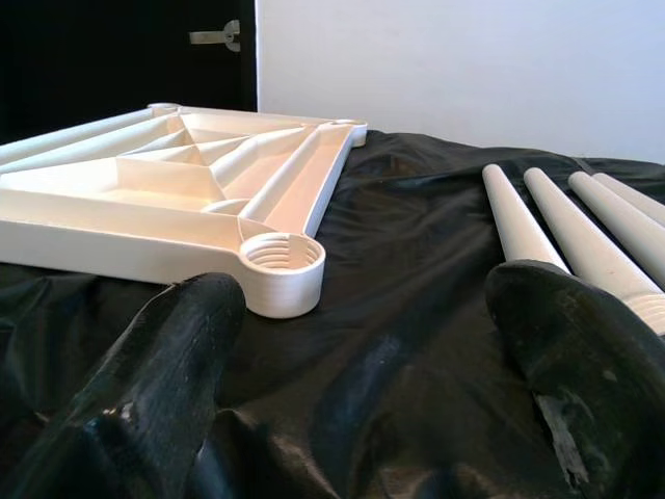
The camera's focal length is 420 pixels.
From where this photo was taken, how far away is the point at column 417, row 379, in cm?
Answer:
18.1 centimetres.
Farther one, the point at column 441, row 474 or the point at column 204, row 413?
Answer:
The point at column 441, row 474.
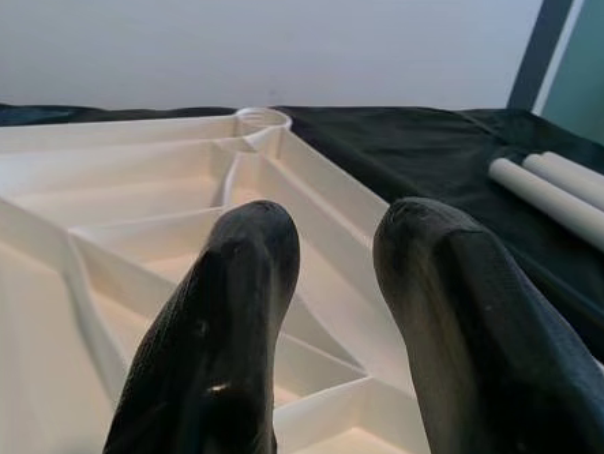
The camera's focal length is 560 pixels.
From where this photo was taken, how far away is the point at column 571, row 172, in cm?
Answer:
57.5 centimetres.
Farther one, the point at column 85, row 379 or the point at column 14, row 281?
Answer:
The point at column 14, row 281.
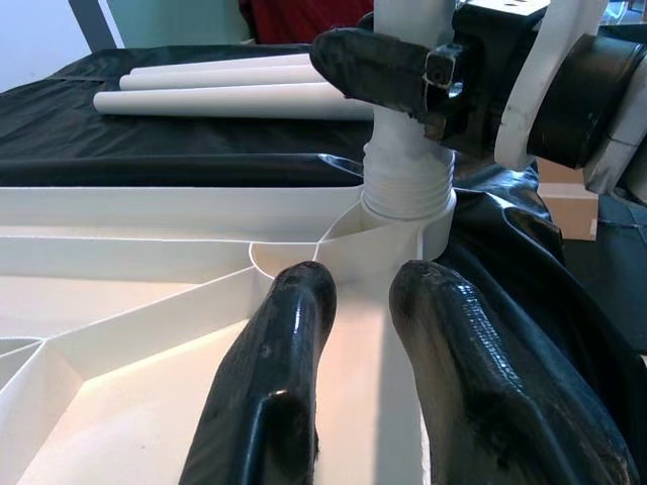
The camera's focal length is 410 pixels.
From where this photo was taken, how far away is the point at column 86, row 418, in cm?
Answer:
17.7 centimetres.
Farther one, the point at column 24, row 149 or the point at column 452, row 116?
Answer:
The point at column 24, row 149.
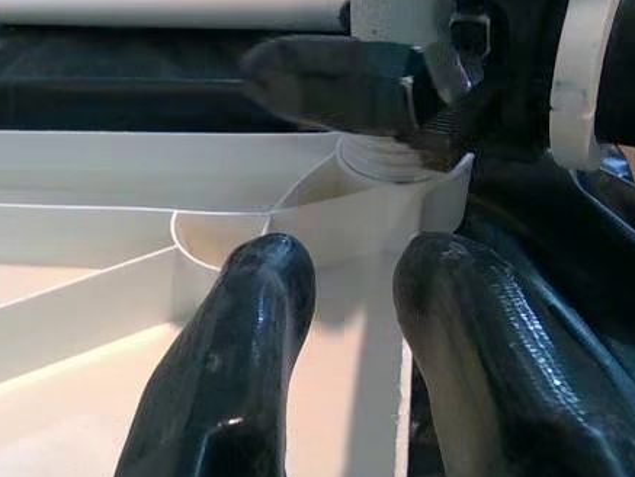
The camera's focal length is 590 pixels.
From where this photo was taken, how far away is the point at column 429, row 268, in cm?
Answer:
8.9 centimetres.
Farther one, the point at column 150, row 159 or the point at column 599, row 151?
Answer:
The point at column 150, row 159.
